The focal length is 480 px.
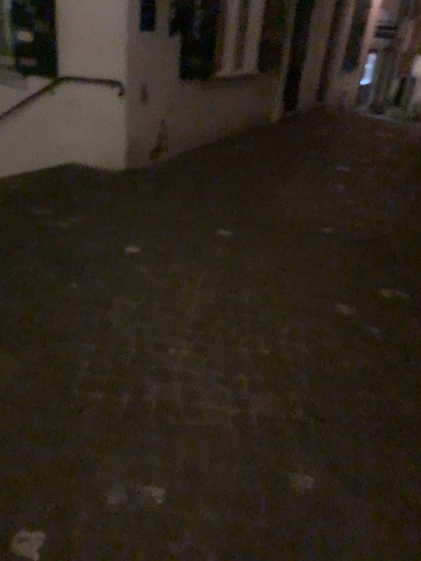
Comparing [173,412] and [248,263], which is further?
[248,263]

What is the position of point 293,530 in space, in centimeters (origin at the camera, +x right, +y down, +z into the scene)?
(26, 80, 149)

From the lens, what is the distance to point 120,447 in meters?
1.75

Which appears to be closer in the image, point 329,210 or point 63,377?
point 63,377

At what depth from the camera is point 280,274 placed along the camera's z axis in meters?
3.21

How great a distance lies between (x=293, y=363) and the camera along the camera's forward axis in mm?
2320

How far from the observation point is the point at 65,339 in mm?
2320

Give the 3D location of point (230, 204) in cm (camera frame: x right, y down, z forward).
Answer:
(19, -66, 442)

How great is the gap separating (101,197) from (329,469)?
3.18 m

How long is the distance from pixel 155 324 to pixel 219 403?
0.65 m

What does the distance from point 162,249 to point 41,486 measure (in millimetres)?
1988

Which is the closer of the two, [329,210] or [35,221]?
[35,221]

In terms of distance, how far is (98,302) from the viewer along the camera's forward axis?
2641 mm

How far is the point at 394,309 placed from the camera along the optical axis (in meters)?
2.98

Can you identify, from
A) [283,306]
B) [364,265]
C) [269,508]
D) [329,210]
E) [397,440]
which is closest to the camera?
[269,508]

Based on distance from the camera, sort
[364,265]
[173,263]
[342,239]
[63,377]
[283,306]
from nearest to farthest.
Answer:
[63,377] → [283,306] → [173,263] → [364,265] → [342,239]

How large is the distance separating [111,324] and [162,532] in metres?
1.20

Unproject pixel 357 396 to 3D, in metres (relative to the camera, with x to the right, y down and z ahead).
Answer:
(0.67, 0.55, 2.15)

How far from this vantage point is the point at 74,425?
6.02 feet

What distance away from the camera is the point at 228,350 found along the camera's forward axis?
2367 millimetres

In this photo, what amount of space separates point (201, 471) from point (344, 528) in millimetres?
500

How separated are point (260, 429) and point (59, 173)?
380cm

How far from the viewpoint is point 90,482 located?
1.60 meters
